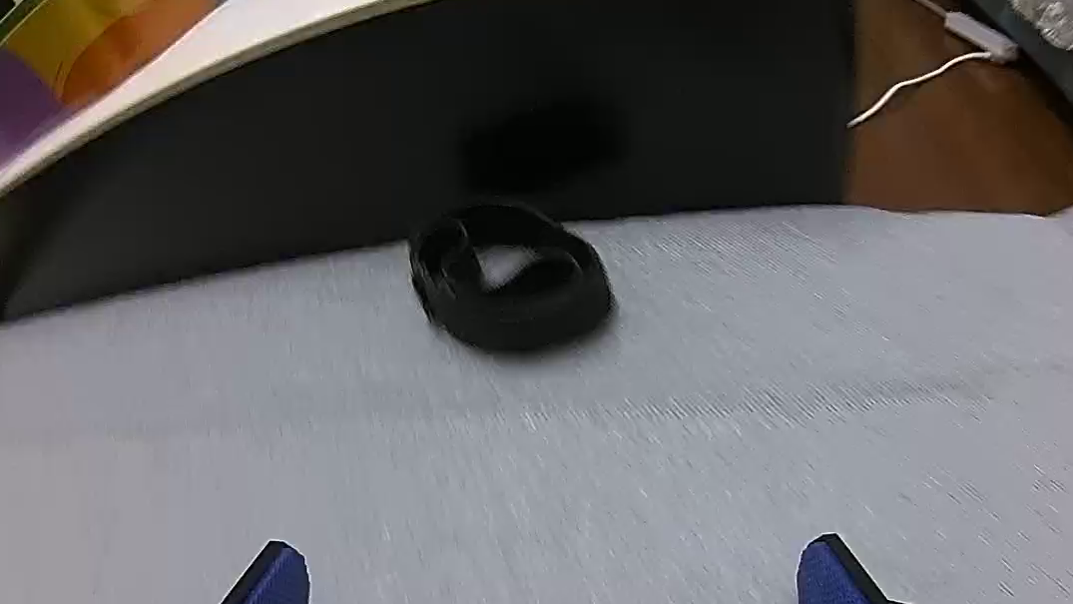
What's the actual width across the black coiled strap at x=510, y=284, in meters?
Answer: About 0.057m.
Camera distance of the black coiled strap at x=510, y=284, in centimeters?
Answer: About 18.1cm.
